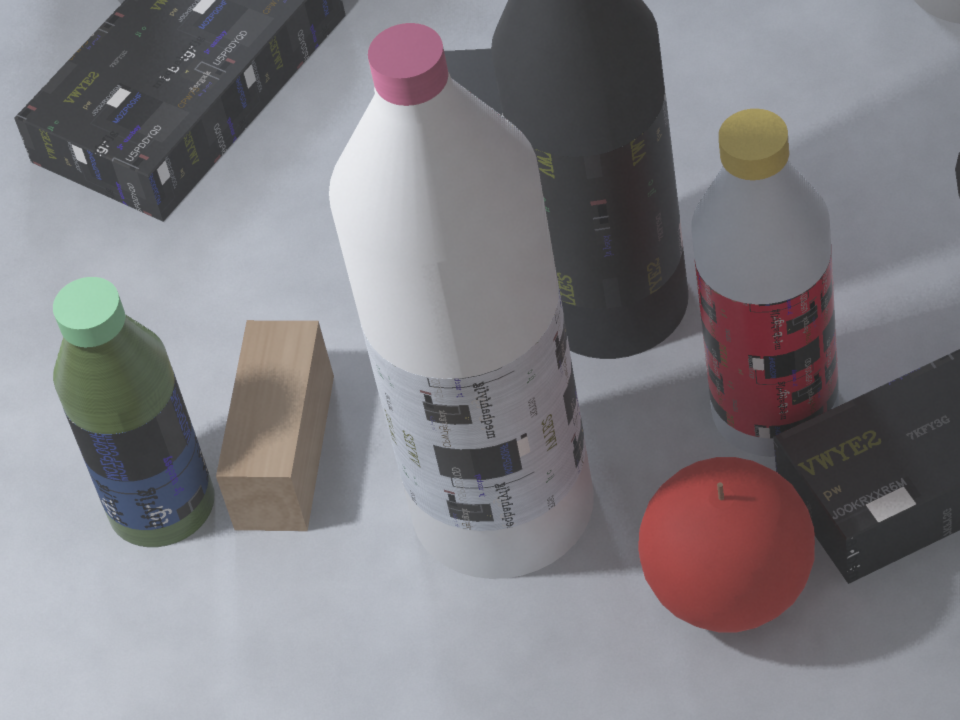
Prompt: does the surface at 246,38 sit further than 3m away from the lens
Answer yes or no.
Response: No.

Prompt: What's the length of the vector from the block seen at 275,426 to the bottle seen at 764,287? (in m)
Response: 0.25

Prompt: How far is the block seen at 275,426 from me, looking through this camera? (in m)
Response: 1.37

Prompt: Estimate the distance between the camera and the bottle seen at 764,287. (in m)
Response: 1.28

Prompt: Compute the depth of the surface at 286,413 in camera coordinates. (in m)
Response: 1.37

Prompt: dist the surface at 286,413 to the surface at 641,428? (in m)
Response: 0.17

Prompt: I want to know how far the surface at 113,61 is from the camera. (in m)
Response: 1.54

